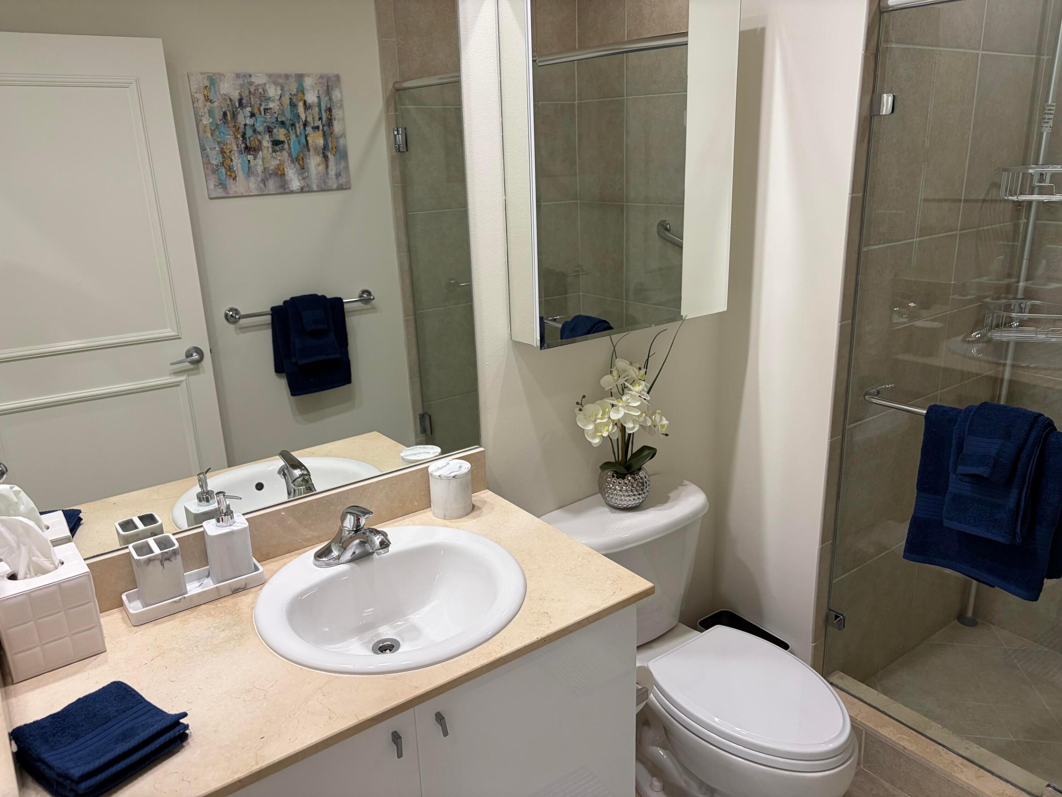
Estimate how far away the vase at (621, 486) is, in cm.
203.0
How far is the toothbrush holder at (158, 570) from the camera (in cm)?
141.4
